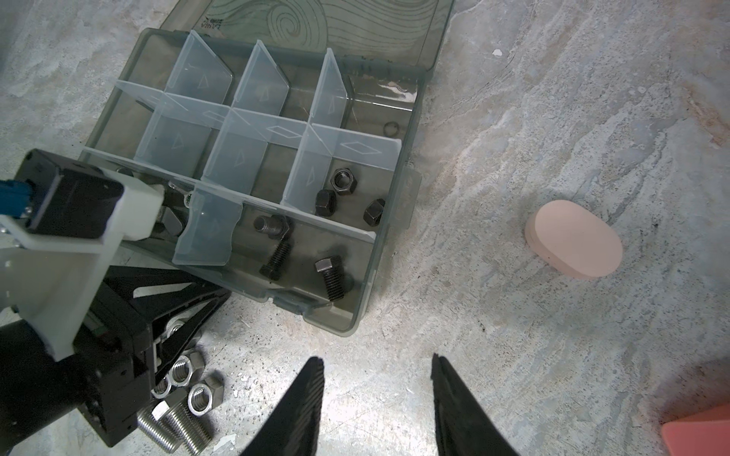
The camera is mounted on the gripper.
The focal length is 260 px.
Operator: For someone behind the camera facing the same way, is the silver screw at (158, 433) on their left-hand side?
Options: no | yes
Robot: yes
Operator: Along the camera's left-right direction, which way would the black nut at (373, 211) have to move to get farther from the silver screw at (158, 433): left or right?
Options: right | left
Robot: right
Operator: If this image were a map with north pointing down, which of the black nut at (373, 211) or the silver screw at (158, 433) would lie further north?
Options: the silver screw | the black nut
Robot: the silver screw
